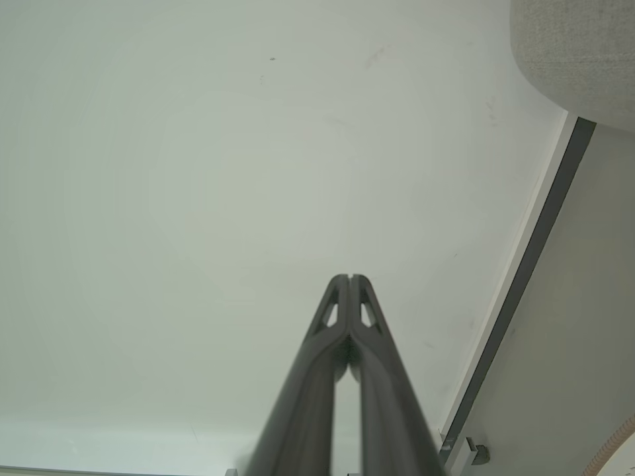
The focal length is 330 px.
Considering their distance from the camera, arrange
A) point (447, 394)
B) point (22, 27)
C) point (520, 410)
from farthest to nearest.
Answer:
1. point (447, 394)
2. point (520, 410)
3. point (22, 27)

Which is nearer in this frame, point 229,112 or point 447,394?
point 229,112

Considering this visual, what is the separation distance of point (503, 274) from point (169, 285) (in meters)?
0.760

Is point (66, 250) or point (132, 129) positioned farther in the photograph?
point (66, 250)

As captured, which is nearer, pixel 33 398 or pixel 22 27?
pixel 22 27

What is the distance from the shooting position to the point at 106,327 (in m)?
0.799

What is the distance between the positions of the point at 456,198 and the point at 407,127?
0.175 meters

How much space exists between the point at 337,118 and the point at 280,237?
0.838 ft

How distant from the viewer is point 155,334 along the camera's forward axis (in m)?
0.808

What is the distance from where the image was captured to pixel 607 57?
19.9cm

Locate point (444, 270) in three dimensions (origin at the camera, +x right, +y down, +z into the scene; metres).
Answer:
(0.289, 0.071, 0.715)

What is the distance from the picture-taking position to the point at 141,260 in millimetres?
716

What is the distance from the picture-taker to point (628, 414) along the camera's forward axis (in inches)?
17.15

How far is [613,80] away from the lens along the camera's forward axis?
0.206m

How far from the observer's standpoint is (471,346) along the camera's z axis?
0.819m

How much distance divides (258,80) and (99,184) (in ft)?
1.162

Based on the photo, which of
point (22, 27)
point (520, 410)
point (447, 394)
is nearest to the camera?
point (22, 27)

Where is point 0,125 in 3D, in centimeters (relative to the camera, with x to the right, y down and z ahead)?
(-53.5, -18.9, 59.8)

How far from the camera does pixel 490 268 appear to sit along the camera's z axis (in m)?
0.711

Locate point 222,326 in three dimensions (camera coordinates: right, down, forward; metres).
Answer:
(-0.226, 0.212, 0.794)

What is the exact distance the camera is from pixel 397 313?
772mm

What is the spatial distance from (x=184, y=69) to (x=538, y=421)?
0.973m

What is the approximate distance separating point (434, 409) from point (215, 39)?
106.3 cm
